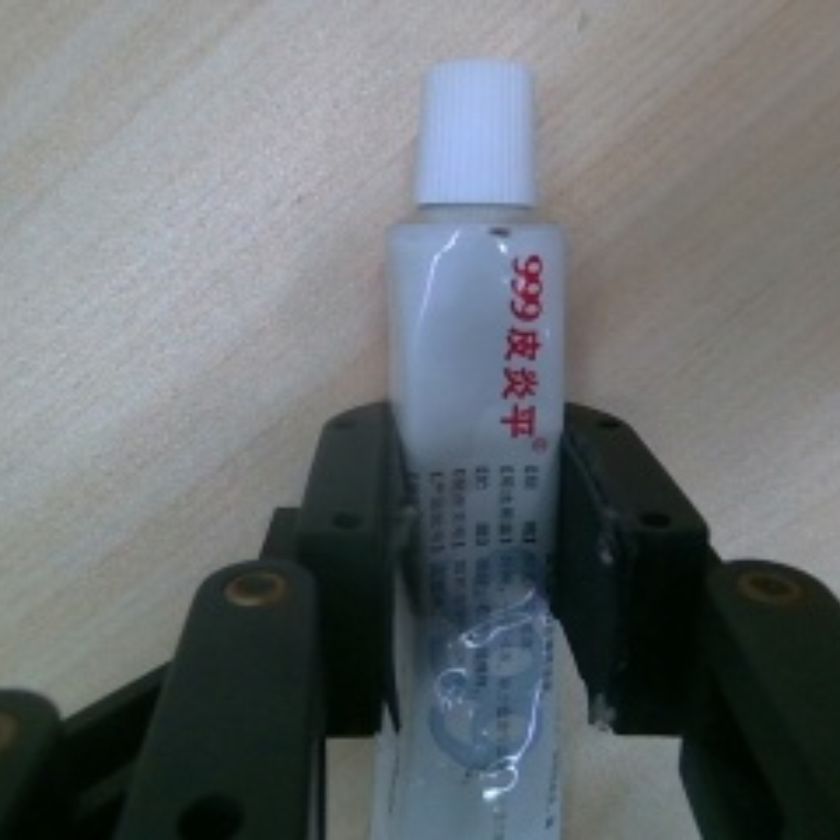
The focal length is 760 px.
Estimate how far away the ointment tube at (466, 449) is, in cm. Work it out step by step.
Actual size ~ 1.8 cm
Opposite edges: (403, 449), (557, 450)
Size in pixels = sqrt((557 - 403)**2 + (450 - 449)**2) = 154 px
Depth = focal length * actual size / size in pixels = 760 * 1.8 / 154 = 8.9 cm
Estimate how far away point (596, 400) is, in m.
0.103
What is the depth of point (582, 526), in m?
0.084
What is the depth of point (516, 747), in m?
0.094
